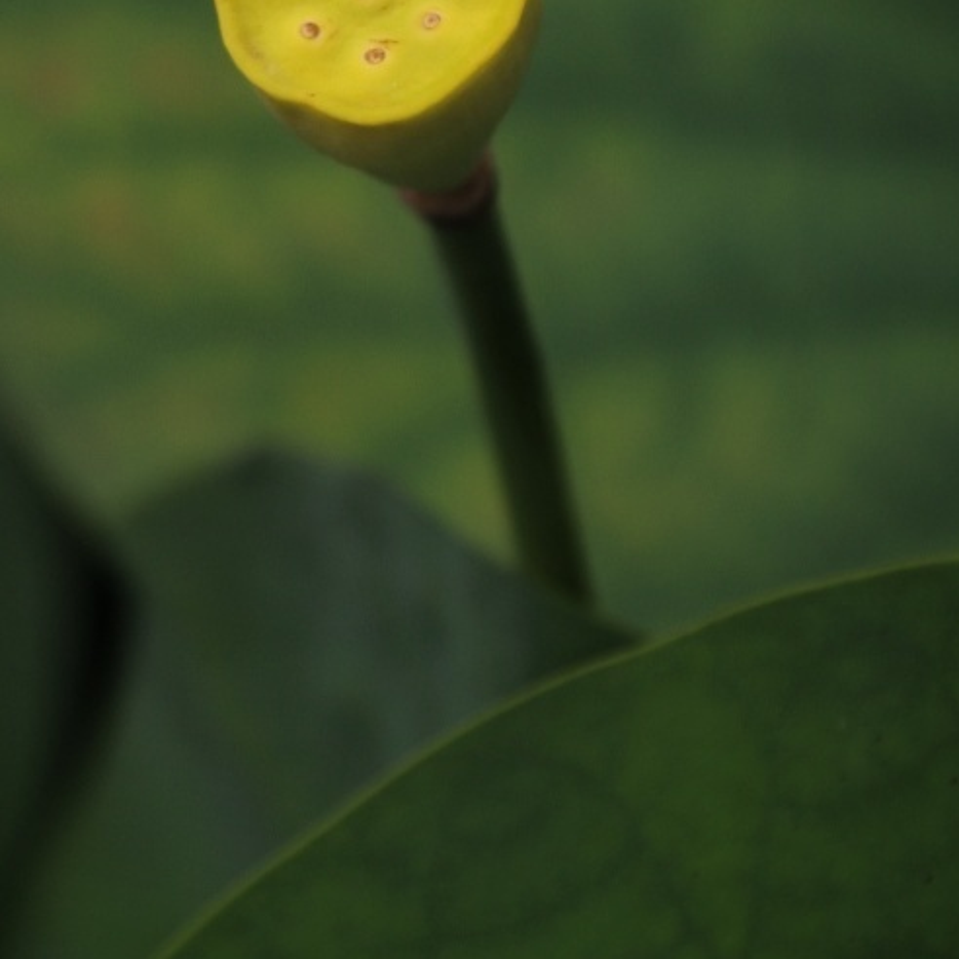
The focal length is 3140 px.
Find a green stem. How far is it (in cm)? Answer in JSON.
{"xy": [507, 381], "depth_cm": 33.0}
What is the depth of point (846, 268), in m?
0.495
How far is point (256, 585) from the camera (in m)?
0.430
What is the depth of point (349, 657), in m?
0.419
